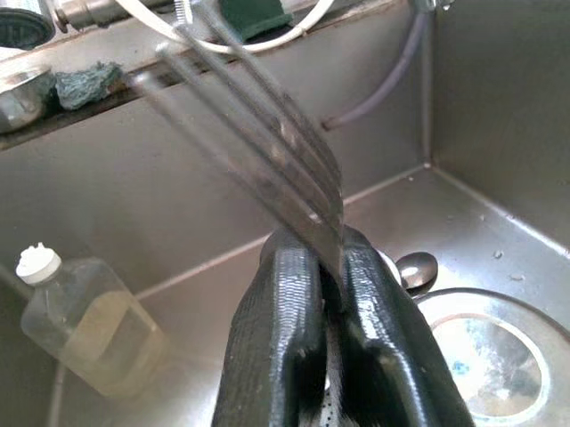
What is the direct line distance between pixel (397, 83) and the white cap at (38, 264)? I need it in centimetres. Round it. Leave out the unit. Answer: 39
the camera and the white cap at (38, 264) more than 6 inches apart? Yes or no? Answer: yes
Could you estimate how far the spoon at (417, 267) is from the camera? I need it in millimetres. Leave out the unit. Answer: 360
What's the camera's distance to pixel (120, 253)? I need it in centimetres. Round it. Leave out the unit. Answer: 38
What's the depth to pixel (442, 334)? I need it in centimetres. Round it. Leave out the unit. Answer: 29
